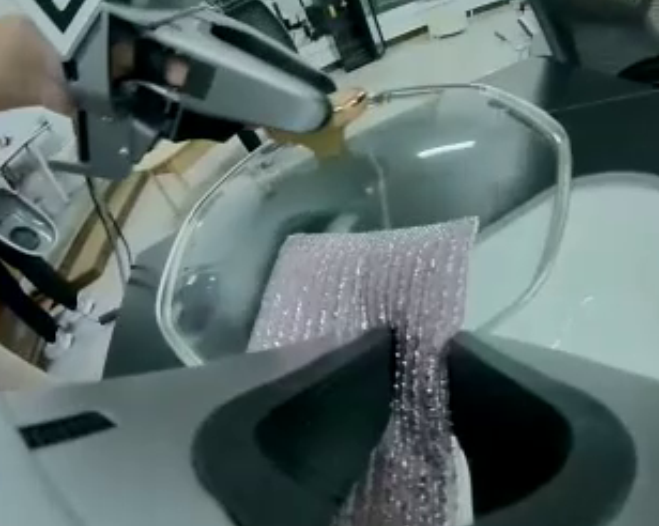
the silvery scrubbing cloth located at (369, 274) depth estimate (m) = 0.131
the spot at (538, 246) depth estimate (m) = 0.136
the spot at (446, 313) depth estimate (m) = 0.109
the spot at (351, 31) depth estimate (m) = 2.859
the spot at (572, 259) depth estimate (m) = 0.131
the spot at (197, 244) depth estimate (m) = 0.299
